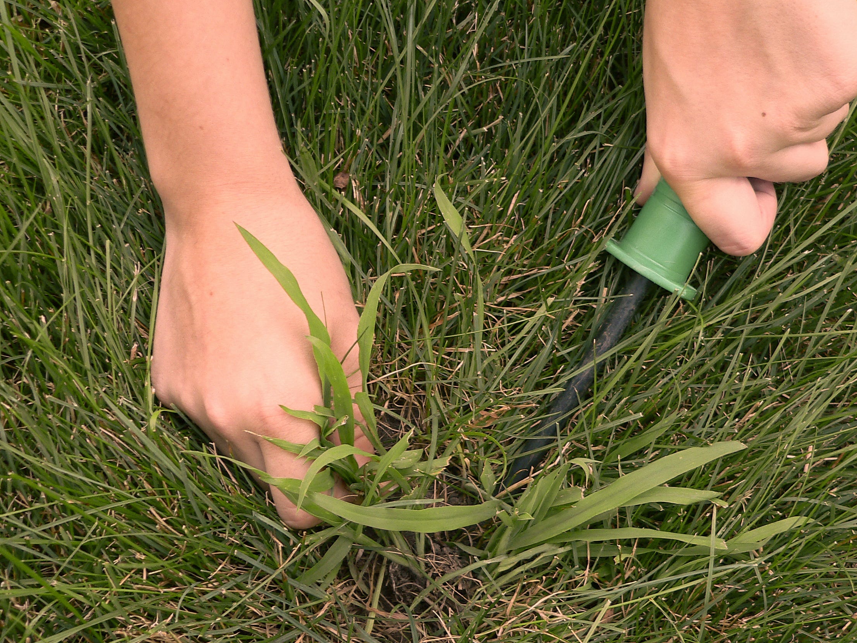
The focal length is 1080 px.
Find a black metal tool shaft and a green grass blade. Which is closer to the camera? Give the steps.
Black metal tool shaft: at (579, 380), depth: about 49.7 cm
Green grass blade: at (623, 491), depth: about 43.6 cm
Comparison: 43.6 < 49.7
Answer: green grass blade
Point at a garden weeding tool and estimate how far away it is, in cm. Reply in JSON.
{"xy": [652, 262], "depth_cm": 49.4}
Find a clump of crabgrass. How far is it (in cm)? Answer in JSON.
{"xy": [414, 471], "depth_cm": 45.0}
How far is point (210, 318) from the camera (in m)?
0.459
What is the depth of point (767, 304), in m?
0.513
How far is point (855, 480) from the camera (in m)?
0.504
